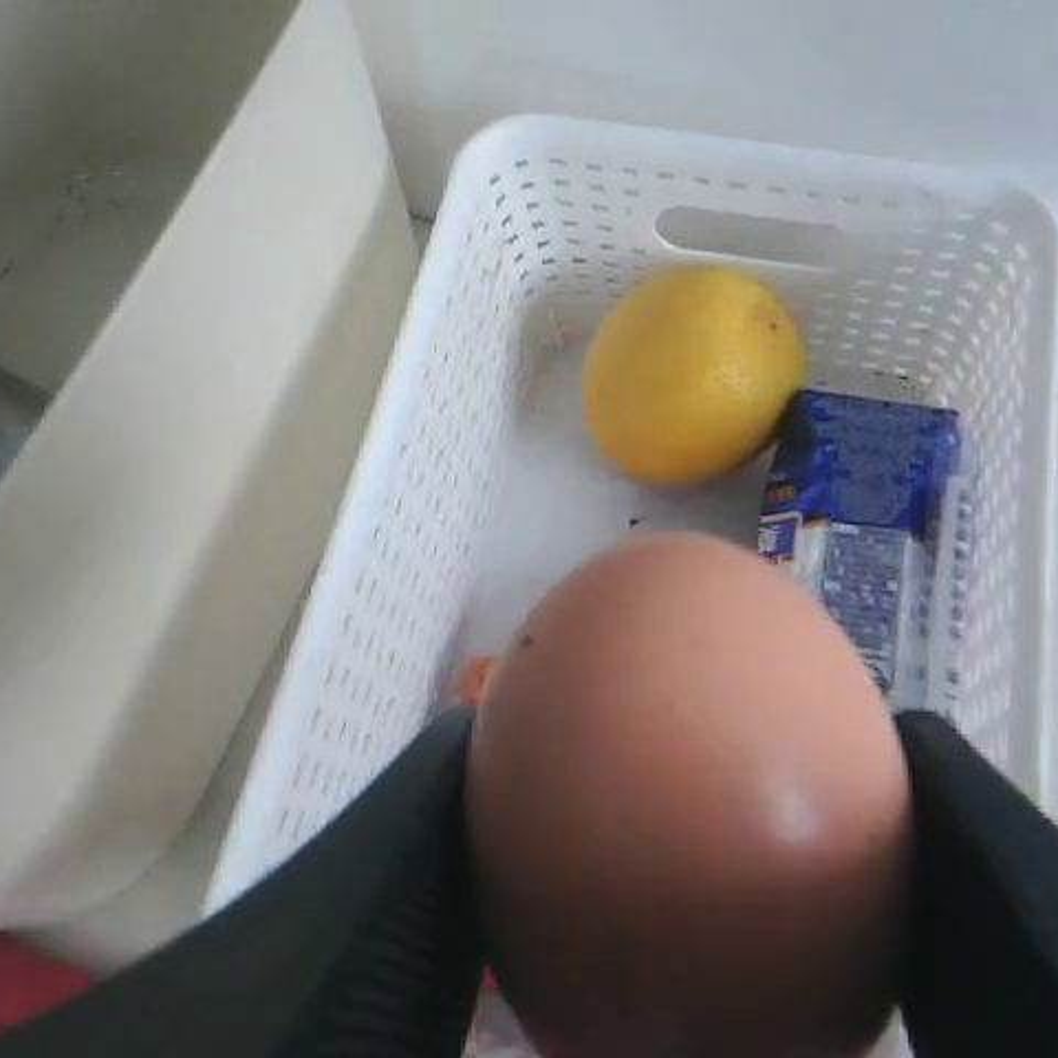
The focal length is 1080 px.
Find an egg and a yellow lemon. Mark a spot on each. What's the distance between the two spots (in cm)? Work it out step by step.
Egg: at (691, 827), depth ≈ 8.4 cm
Yellow lemon: at (695, 364), depth ≈ 27.8 cm
Offset in the image plane ≈ 5.8 cm
Depth offset = 27.8 - 8.4 = 19.4 cm
Straight-line distance = sqrt(offset in the image plane^2 + depth offset^2) = sqrt(5.8^2 + 19.4^2) = 20.2 cm
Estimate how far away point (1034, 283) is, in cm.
25.7
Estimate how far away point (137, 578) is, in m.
0.221
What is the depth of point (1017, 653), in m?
0.222
